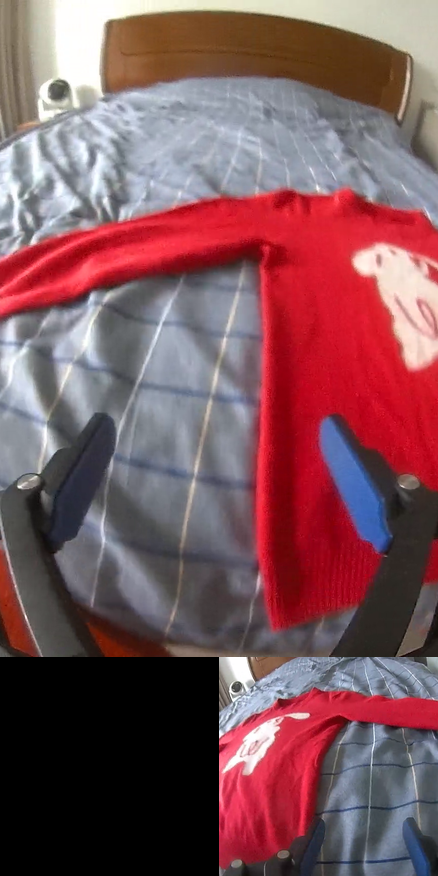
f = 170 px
What is the distance between the camera and the red sweater near x=257, y=787?
[a] 38.2 cm
[b] 22.4 cm

b

In this picture, how far from the camera is the grey checked bedspread near x=428, y=776?
[a] 24.0 cm
[b] 36.1 cm
[c] 16.0 cm
[d] 54.4 cm

c

From the grey checked bedspread near x=428, y=776, how far is the red sweater near x=257, y=787?
[a] 11.3 cm
[b] 22.2 cm

b

Which one is deeper in the image, pixel x=356, y=808 or pixel x=238, y=732?
[a] pixel x=356, y=808
[b] pixel x=238, y=732

b

Using depth, how far is pixel x=263, y=851 from pixel x=423, y=750?
[a] 46.9 cm
[b] 93.8 cm
[c] 23.5 cm
[d] 187.3 cm

c

Report the depth value at pixel x=263, y=851.
[a] 10.2 cm
[b] 16.2 cm

b

Of the two, pixel x=259, y=803 and pixel x=259, y=665, which is closest to the camera?
[a] pixel x=259, y=665
[b] pixel x=259, y=803

b

